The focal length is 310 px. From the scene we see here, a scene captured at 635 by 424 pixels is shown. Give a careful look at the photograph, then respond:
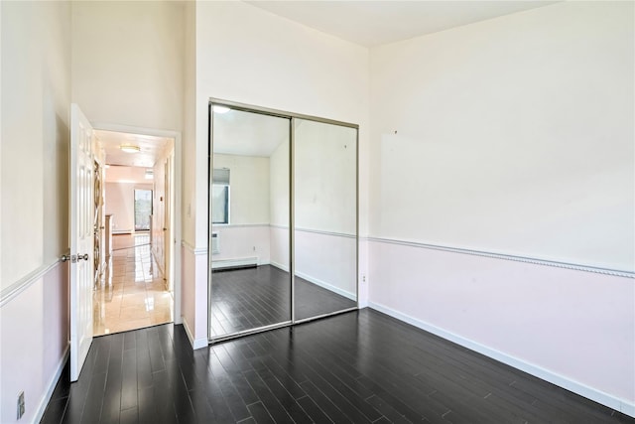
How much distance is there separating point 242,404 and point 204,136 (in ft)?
7.28

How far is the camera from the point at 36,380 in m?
1.85

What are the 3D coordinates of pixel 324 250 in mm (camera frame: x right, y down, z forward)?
(95, 496, 3934)

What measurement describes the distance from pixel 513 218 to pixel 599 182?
1.95 feet

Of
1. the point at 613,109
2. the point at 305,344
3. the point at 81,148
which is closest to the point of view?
the point at 613,109

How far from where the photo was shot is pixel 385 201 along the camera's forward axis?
3.67m

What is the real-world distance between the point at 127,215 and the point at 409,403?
14.2 m

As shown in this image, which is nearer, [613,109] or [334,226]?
[613,109]

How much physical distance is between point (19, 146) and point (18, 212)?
347 mm

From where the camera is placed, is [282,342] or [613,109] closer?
[613,109]

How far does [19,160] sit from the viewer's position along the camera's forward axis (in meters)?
1.60

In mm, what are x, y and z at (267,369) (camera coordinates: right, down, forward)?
(-402, 1266, 2463)

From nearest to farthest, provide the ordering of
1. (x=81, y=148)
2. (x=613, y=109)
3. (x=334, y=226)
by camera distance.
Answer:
(x=613, y=109)
(x=81, y=148)
(x=334, y=226)

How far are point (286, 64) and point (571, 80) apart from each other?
2499 mm

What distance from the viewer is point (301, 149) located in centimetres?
350

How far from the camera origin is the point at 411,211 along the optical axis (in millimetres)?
3361

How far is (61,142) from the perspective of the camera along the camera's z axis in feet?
8.23

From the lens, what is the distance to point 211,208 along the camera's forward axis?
9.64 ft

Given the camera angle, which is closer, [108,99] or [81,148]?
[81,148]

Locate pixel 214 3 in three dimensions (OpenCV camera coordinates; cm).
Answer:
(-96, -195, 287)

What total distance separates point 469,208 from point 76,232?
324cm

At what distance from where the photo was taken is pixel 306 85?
3.44m

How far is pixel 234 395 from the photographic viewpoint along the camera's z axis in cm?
214
